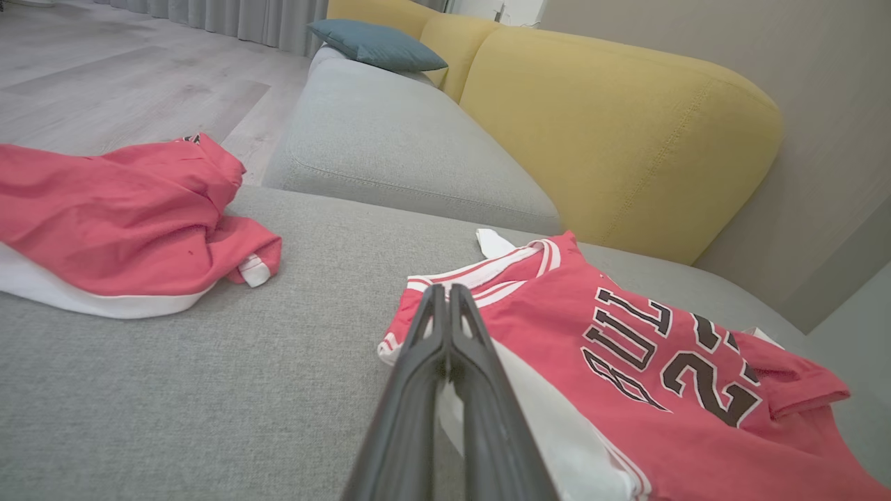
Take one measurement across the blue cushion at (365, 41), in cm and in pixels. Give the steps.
Real size ~ 65.4 cm
Endpoints: (308, 24), (447, 66)
Size in pixels = sqrt((447 - 308)**2 + (66 - 24)**2) = 145 px
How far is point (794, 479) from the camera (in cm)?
20.8
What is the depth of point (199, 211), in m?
0.218
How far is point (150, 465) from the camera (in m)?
0.134
